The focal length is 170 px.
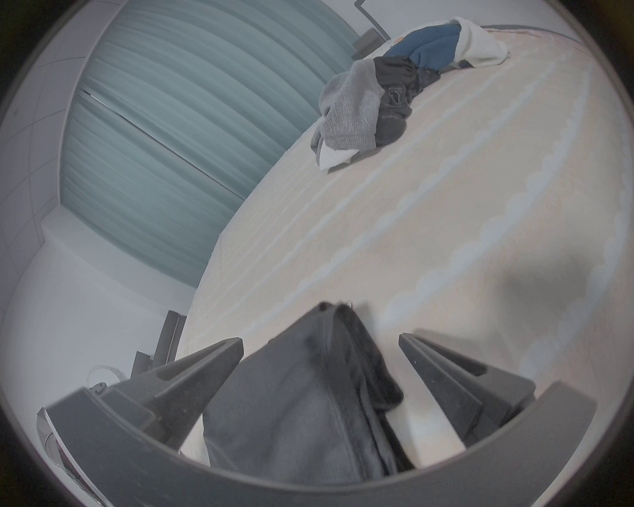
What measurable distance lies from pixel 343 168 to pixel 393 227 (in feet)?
0.586

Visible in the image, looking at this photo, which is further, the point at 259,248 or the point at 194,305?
the point at 194,305

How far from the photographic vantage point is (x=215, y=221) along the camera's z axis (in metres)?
1.563

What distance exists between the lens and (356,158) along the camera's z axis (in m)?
0.258

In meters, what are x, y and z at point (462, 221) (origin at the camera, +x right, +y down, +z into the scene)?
(0.106, -0.023, 0.100)

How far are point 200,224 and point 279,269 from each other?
175.9 centimetres

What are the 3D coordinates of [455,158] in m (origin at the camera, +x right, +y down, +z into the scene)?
(0.132, -0.091, 0.122)

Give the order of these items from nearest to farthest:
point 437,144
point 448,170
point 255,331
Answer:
point 448,170, point 437,144, point 255,331

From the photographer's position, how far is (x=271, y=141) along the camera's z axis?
119.1cm

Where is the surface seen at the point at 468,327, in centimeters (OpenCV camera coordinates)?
(8.5, 4.2, 7.2)

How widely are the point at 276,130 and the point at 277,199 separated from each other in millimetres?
1065

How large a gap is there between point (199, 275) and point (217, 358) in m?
2.480

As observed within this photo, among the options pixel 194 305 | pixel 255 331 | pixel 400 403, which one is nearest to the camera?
pixel 400 403

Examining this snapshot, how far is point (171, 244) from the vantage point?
1.615 m

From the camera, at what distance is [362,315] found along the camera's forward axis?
127 millimetres

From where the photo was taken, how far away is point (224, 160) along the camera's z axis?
3.980 feet

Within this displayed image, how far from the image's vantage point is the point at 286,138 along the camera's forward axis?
119.7 cm

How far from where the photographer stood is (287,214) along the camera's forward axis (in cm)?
35.1

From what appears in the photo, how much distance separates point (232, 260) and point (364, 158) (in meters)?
0.476

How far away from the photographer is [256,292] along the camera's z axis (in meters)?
0.279

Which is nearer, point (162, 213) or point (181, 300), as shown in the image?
point (162, 213)

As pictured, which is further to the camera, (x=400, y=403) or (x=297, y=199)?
(x=297, y=199)

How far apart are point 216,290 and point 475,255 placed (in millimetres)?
609
